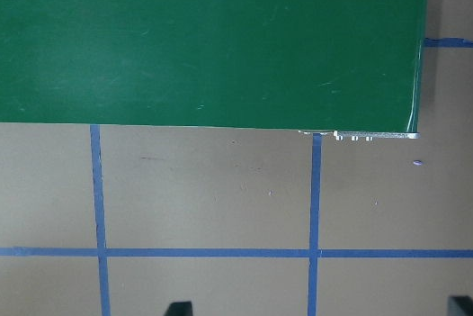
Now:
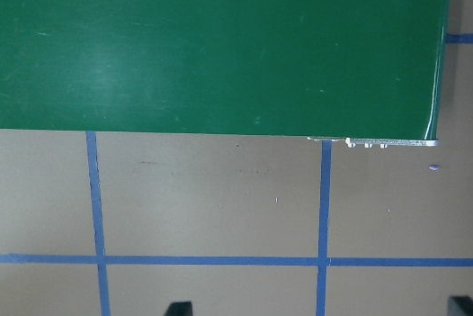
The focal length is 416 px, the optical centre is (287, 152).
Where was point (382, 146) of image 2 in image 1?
[367, 139]
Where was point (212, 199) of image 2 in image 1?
[209, 193]
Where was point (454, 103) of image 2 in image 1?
[435, 102]
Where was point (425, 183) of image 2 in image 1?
[410, 177]
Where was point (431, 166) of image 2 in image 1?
[414, 161]
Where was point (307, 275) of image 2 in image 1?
[299, 267]
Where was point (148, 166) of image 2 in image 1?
[149, 161]
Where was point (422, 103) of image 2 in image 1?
[403, 97]
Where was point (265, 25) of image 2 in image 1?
[259, 26]
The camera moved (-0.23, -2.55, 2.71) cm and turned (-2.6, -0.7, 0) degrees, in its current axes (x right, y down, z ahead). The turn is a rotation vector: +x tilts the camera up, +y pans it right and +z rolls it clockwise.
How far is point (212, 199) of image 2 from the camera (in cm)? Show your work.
Match in image 1: (209, 193)
Lens distortion: small
Corrected for the turn = (209, 193) rotated by (2.6, 0.7, 0) degrees = (215, 174)
Parallax in y = 174 - 199 = -25 px
Pixels from centre = 174 - 152 = 22 px
Depth = (focal length * move down - pixels from centre * move ahead) / parallax = (416 * (-2.55) - 22 * 2.71) / (-25) = (-1060.8 - 59.62) / (-25) = -1120.42 / (-25) = 44.8 cm
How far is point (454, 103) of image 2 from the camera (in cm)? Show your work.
Match in image 1: (435, 102)
Lens distortion: small
Corrected for the turn = (435, 102) rotated by (2.6, 0.7, 0) degrees = (442, 82)
Parallax in y = 82 - 103 = -21 px
Pixels from centre = 82 - 152 = -70 px
Depth = (focal length * move down - pixels from centre * move ahead) / parallax = (416 * (-2.55) - (-70) * 2.71) / (-21) = (-1060.8 - (-189.7)) / (-21) = -871.1 / (-21) = 41.5 cm
